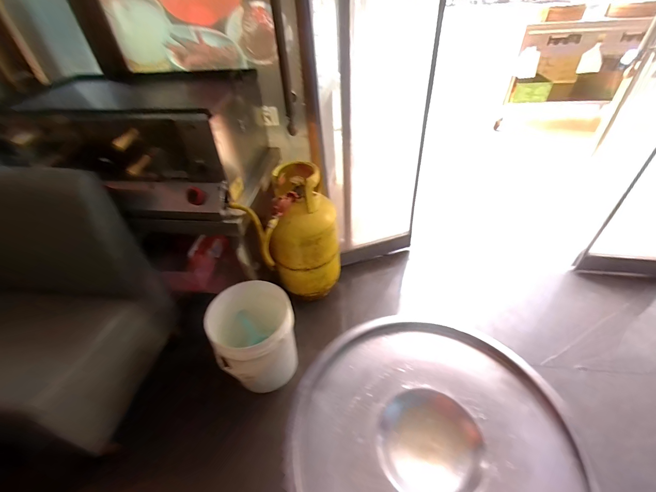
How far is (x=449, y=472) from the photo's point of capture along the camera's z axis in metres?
0.601

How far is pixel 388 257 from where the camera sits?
182.1cm

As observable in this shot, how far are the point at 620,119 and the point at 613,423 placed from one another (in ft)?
5.747

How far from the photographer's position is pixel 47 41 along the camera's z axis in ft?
5.709

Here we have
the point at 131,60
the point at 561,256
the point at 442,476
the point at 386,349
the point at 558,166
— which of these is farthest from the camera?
the point at 558,166

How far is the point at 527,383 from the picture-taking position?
2.278ft

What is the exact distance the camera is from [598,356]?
129.8 cm

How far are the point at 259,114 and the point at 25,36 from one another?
1226 mm

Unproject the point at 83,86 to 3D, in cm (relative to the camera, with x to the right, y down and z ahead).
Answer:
(-99.1, -64.6, 127.2)

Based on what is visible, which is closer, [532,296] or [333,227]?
[333,227]

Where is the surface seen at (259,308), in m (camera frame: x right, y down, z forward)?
(-0.288, 0.262, 1.311)

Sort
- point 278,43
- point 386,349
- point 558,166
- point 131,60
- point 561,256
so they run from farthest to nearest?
point 558,166 > point 561,256 > point 131,60 > point 278,43 > point 386,349

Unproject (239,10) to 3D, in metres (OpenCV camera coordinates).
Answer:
(-0.325, -0.863, 1.150)

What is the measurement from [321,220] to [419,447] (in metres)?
0.878

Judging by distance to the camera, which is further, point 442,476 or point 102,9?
point 102,9

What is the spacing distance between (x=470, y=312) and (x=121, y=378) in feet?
5.995

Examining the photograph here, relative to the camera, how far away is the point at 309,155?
1.543 meters

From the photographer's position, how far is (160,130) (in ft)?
3.239

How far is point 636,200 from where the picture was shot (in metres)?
1.509

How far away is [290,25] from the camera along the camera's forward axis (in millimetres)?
1185

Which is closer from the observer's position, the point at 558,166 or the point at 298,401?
the point at 298,401

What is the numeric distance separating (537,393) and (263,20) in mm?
1456

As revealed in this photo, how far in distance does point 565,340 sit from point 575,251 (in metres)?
0.512
